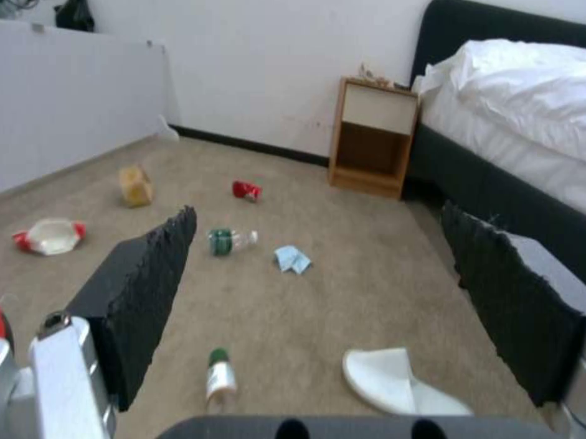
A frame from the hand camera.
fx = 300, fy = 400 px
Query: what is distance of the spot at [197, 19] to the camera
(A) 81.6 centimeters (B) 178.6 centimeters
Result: B
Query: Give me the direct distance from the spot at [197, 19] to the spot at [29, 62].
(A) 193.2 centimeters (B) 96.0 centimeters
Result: B
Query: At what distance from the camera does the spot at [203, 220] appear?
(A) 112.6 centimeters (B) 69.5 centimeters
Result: A
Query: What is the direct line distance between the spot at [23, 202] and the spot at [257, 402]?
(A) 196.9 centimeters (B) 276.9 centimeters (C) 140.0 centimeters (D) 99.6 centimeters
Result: D
